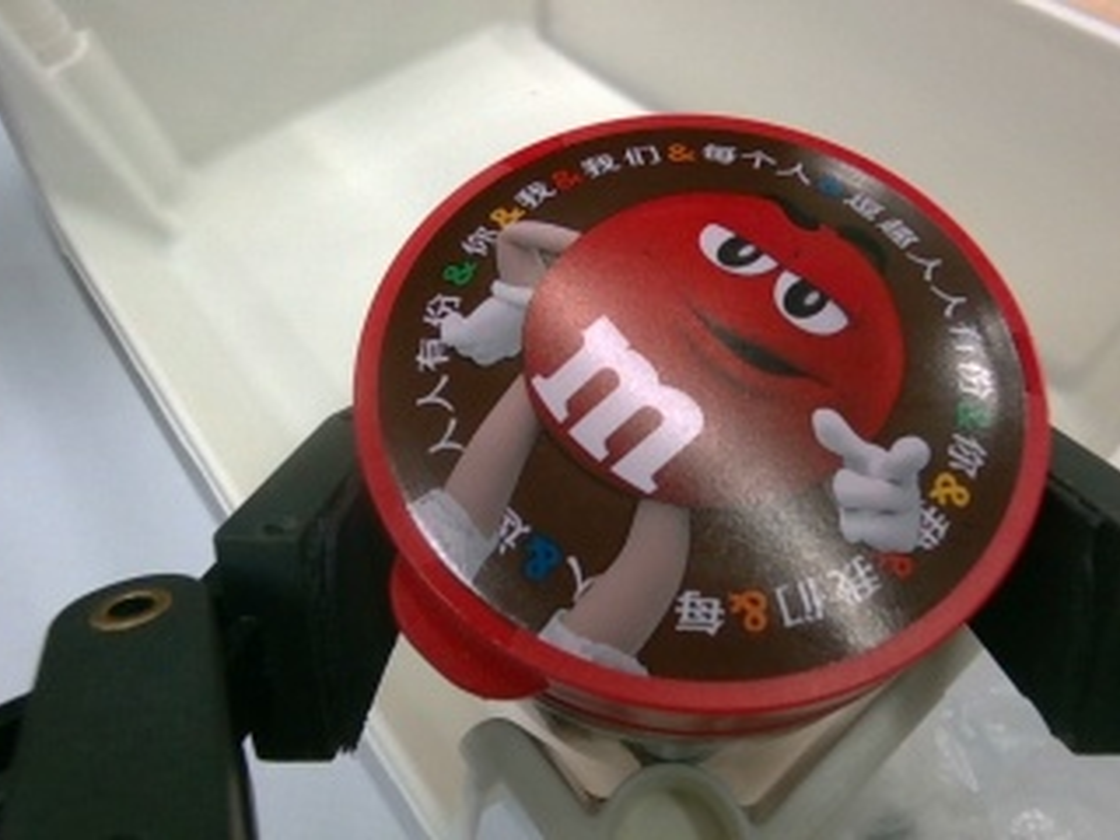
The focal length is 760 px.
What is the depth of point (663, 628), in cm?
6.5
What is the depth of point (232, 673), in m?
0.067
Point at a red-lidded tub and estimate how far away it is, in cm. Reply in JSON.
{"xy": [701, 393], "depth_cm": 7.5}
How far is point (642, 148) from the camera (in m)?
0.093
